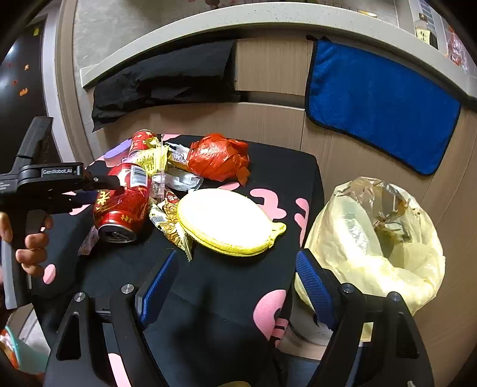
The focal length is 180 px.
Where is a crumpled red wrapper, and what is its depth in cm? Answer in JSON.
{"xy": [217, 160], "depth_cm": 26.3}
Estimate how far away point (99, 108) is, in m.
0.516
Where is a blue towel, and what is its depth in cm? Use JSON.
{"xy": [379, 101], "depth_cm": 23.5}
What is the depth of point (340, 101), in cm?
27.7
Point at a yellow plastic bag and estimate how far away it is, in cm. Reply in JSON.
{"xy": [372, 238], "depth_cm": 17.4}
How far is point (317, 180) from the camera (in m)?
0.327
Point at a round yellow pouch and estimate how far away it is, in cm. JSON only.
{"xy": [226, 220], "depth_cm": 20.1}
